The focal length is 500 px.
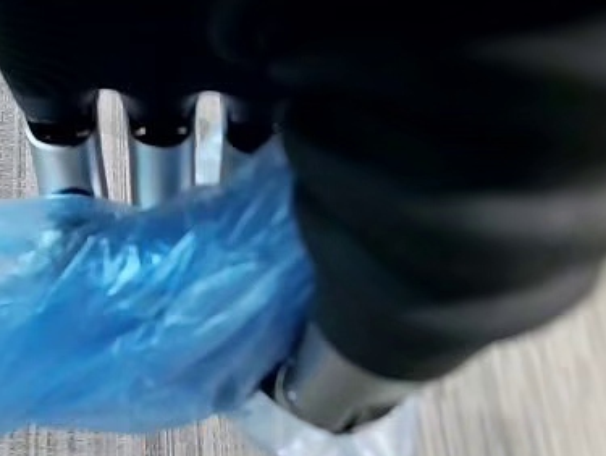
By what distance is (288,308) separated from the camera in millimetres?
109

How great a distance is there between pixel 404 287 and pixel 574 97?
3.0 centimetres

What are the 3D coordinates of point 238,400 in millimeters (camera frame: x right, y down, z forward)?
(-16, 43, 120)

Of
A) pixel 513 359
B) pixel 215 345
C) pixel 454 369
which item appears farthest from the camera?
pixel 513 359

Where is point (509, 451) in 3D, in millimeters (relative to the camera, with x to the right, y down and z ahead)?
(508, 551, 1236)

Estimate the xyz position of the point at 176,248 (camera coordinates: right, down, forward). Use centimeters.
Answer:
(-2.9, 0.5, 11.5)

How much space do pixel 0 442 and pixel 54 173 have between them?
0.491 metres

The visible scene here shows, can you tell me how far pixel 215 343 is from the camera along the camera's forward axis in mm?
110

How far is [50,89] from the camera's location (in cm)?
8.9

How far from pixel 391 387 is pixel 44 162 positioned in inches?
3.96

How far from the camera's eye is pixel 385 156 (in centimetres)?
6.4

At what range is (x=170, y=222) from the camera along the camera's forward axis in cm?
11.9

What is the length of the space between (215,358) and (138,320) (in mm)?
20

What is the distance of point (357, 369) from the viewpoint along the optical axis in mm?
93

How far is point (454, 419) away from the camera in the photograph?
110.4cm

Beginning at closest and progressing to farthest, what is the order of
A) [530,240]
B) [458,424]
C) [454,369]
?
1. [530,240]
2. [454,369]
3. [458,424]

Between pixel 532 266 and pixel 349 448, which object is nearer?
pixel 532 266

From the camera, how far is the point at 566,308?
0.080 meters

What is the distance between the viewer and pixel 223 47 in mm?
65

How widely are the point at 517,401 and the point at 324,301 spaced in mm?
1432

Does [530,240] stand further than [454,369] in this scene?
No

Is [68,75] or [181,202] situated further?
[181,202]

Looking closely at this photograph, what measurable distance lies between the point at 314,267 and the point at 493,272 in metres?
0.029
